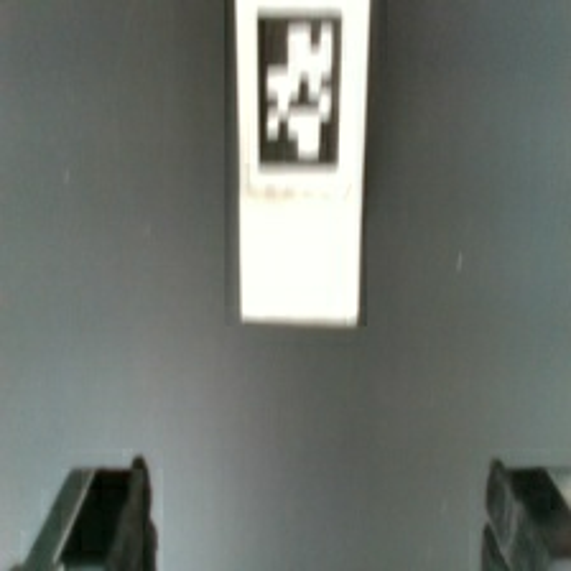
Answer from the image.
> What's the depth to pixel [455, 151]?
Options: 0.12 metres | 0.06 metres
0.12 metres
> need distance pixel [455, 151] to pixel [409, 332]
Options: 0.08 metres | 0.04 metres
0.04 metres
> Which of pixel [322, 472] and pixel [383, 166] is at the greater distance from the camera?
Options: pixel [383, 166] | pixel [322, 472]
pixel [322, 472]
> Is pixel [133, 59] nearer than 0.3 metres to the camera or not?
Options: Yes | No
Yes
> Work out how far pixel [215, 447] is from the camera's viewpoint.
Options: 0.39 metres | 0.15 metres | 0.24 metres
0.15 metres
